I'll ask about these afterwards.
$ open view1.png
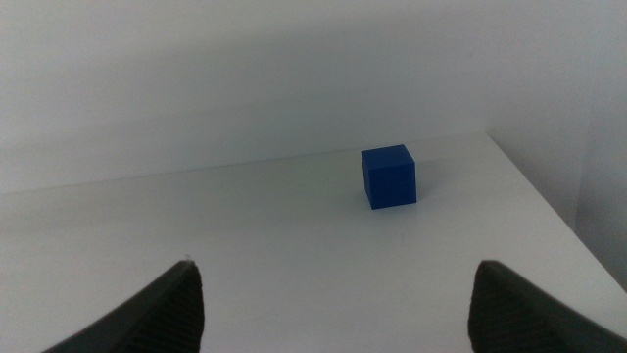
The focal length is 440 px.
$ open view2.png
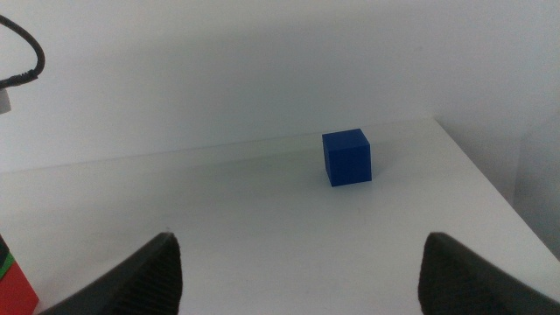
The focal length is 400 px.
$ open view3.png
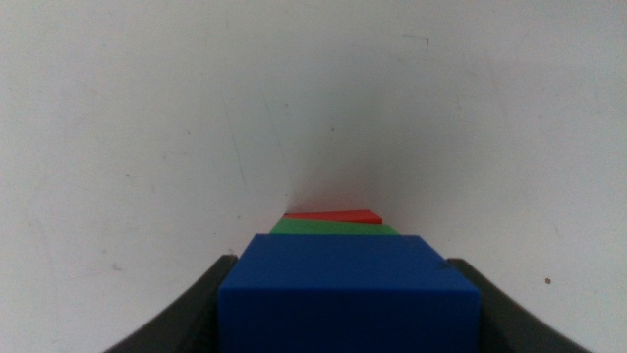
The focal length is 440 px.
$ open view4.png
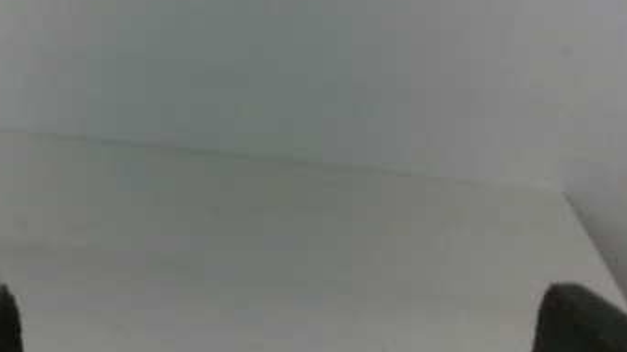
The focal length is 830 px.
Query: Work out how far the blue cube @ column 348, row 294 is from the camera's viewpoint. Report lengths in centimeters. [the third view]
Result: 9.8
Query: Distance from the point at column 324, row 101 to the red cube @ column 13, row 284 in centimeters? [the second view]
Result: 46.4
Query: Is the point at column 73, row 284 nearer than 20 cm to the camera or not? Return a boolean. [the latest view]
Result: False
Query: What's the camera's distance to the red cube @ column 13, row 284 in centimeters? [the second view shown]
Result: 34.0
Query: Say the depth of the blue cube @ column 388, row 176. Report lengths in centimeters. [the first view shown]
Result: 46.9
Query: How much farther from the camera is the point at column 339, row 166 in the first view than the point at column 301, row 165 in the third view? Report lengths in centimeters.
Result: 35.1
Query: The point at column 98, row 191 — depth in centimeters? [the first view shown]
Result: 63.9
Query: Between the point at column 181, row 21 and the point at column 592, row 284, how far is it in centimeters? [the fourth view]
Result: 34.0
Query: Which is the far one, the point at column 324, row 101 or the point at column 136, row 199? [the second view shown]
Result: point at column 324, row 101
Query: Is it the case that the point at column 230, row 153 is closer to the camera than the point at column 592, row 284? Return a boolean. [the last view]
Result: False
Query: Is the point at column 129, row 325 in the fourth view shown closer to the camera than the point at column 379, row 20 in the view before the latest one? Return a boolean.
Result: False
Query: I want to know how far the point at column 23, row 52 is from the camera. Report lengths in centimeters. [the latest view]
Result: 63.3
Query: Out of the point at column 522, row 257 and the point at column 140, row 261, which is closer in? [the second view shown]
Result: point at column 140, row 261
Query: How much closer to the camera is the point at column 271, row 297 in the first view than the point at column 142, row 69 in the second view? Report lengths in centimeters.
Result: 21.9
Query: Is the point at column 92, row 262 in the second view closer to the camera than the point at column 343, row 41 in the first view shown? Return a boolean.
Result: True
